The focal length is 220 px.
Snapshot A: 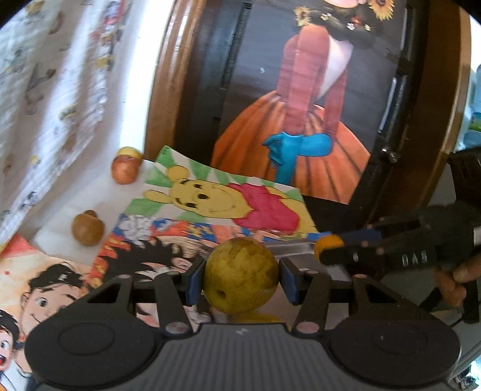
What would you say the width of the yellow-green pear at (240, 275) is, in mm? 45 millimetres
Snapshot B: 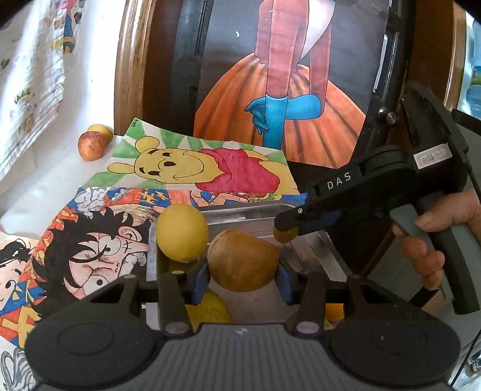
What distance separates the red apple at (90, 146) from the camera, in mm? 344 millimetres
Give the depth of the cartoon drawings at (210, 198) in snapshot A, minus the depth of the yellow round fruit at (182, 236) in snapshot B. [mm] 258 millimetres
